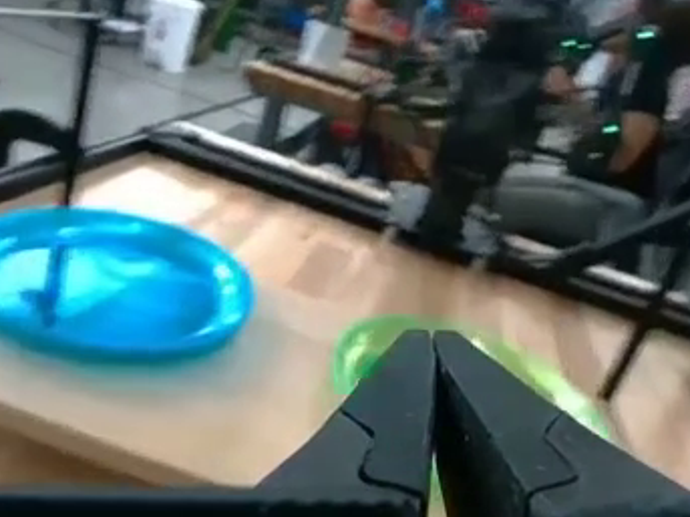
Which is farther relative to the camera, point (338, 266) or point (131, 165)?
point (131, 165)

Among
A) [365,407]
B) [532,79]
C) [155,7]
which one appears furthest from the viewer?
[155,7]

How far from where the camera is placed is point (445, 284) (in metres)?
0.676

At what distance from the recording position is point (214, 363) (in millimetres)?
357

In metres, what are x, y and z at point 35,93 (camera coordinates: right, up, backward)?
(-1.681, 0.899, -3.603)

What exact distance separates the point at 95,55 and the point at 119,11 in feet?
16.298

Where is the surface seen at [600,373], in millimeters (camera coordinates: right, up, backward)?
(234, -105, -586)

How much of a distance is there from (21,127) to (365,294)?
369 mm

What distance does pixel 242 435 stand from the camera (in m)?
0.310

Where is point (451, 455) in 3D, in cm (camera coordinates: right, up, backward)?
(1.4, -2.6, -8.5)

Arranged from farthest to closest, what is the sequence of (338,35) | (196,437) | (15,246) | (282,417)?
(338,35) > (15,246) > (282,417) > (196,437)

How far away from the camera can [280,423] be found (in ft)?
1.071

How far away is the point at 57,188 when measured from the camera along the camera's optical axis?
0.623 m

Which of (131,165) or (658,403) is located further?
(131,165)

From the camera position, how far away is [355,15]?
210.8 centimetres

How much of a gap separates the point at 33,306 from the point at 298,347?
147mm

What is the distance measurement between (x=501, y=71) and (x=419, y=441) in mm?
554

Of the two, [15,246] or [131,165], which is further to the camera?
[131,165]

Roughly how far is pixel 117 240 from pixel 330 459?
0.394m

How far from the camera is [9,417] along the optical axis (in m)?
0.286

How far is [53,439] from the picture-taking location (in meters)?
0.285

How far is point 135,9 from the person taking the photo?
4.822 meters

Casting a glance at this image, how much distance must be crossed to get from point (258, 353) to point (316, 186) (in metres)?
0.448
